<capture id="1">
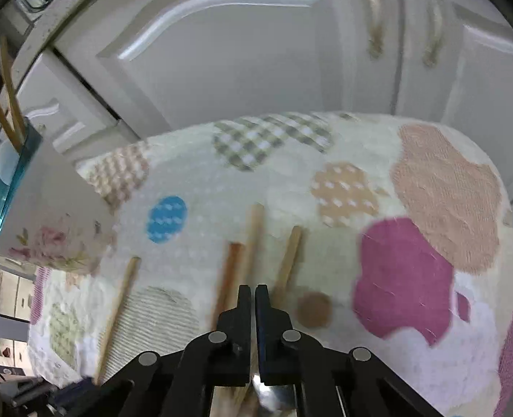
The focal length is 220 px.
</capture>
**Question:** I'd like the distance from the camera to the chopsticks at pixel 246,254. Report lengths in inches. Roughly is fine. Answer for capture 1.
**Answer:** 6 inches

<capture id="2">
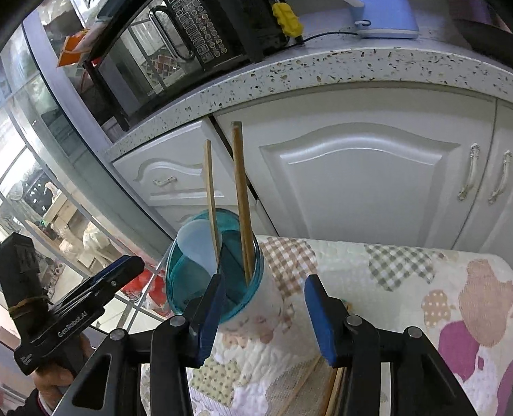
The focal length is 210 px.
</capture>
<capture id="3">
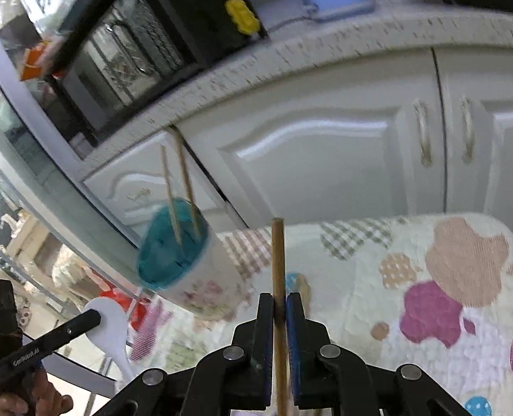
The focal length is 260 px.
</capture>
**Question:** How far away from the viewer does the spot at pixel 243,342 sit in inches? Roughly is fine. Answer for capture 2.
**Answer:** 10 inches

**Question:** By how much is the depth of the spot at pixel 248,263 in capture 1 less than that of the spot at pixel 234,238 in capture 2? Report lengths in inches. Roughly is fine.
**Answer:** 4 inches

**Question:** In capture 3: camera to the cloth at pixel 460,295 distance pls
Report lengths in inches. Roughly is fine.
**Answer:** 8 inches

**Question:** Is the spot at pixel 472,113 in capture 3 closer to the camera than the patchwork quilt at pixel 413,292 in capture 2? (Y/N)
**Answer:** N

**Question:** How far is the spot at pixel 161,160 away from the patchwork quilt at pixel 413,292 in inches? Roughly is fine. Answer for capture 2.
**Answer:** 21 inches

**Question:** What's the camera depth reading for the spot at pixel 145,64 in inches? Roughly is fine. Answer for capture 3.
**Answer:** 18 inches

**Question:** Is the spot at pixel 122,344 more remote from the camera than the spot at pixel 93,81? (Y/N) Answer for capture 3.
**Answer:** N

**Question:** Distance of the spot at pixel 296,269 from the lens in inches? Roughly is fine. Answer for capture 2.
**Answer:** 12 inches

